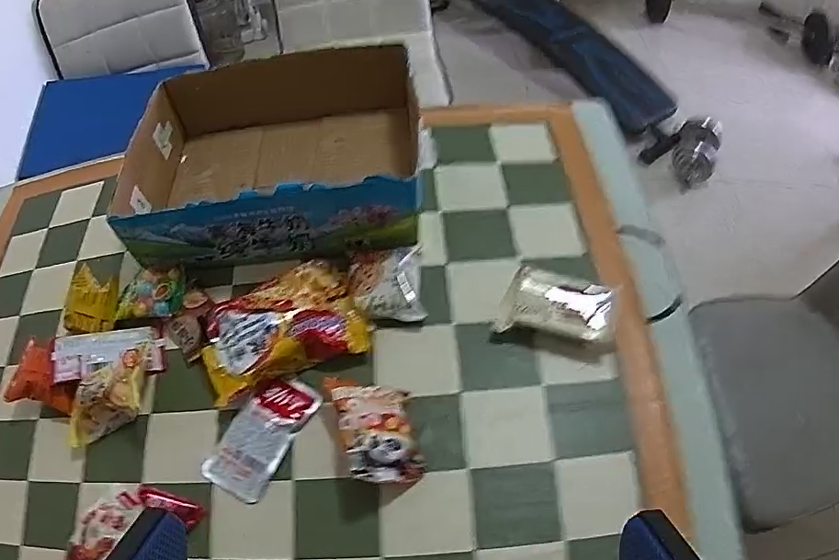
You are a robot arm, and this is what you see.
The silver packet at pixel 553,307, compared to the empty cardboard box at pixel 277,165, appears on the right side in the image.
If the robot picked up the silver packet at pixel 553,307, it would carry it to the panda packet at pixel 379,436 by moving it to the left in the frame.
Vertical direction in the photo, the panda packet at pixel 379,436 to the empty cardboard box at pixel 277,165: up.
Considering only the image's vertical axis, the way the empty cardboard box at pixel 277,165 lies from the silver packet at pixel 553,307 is up.
